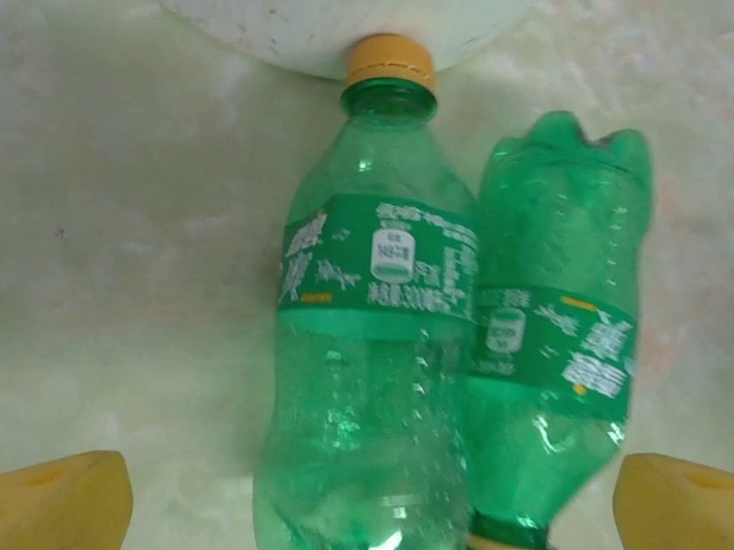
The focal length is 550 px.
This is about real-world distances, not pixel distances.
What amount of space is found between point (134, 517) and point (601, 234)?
0.552ft

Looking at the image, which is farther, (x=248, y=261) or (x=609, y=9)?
(x=609, y=9)

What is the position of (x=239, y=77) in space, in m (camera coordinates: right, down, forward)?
(-0.046, -0.072, 0.199)

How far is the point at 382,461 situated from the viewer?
5.39 inches

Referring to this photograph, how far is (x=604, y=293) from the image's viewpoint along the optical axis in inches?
6.60

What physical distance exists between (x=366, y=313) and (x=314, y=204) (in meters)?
0.035

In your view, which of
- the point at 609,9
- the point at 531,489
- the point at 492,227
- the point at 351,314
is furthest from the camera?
the point at 609,9

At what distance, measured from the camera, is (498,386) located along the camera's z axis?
0.163 m

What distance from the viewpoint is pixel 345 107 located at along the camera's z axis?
175 millimetres

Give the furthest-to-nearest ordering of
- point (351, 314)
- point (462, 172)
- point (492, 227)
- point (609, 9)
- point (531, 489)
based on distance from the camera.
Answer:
point (609, 9) → point (462, 172) → point (492, 227) → point (531, 489) → point (351, 314)

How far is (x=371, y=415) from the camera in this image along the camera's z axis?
0.453 feet

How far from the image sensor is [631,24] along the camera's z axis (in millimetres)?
286

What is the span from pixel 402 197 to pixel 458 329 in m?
0.039

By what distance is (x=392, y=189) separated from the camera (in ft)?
0.483

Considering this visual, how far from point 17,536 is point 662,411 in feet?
0.839

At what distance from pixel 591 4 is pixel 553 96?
6.4 centimetres

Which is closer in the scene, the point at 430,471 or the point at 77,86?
the point at 430,471

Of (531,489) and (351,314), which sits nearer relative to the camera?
(351,314)

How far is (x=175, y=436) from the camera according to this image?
170 mm

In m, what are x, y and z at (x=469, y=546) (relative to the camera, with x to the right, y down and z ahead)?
(0.032, 0.085, 0.169)

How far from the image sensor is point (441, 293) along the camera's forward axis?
0.145m

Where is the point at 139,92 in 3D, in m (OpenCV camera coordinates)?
(-0.077, -0.062, 0.184)

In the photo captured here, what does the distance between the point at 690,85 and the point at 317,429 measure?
11.25 inches
